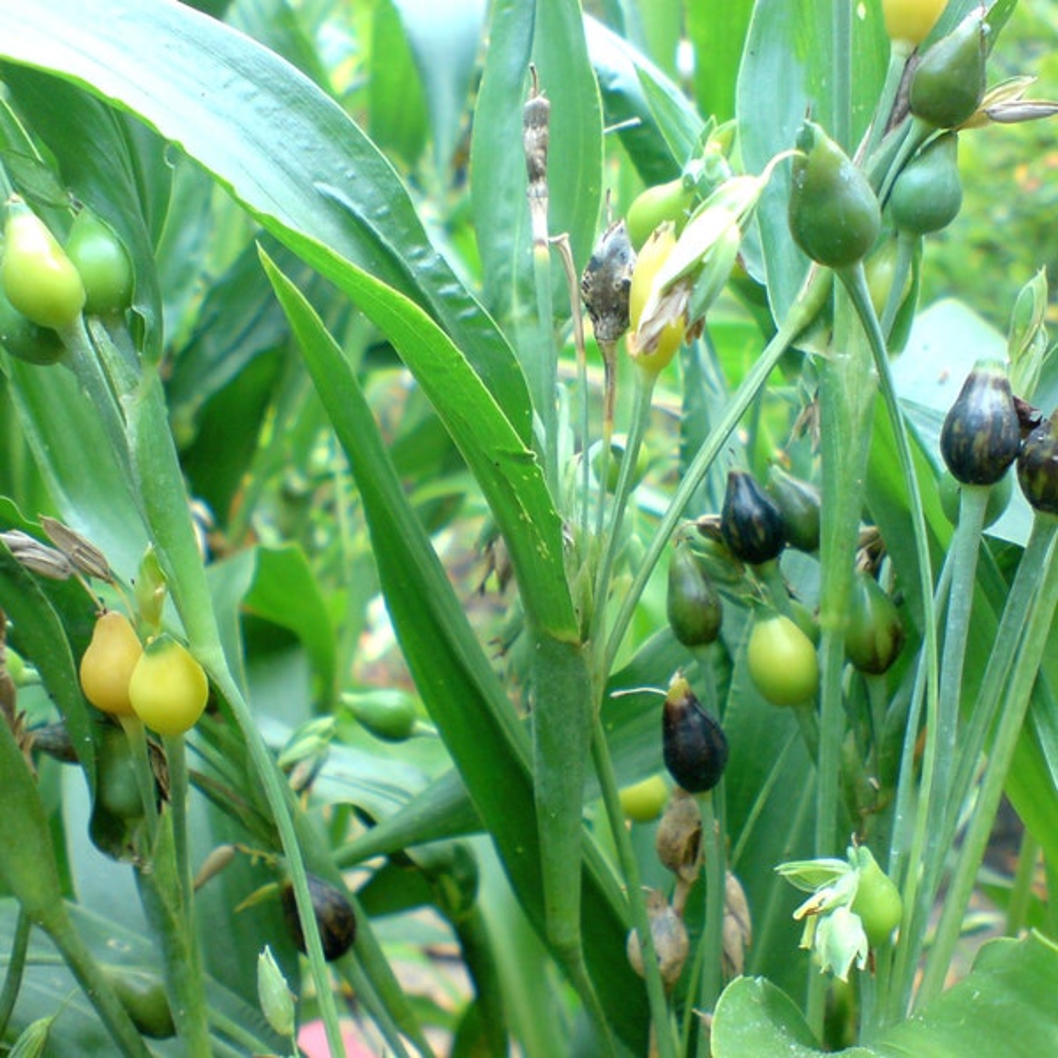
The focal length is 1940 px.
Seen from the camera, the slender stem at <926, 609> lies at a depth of 17.2 cm.
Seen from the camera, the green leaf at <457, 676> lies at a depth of 20.4 cm.
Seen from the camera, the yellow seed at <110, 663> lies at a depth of 17.3 cm.
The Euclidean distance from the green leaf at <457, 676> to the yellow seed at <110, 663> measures 4.3 cm.
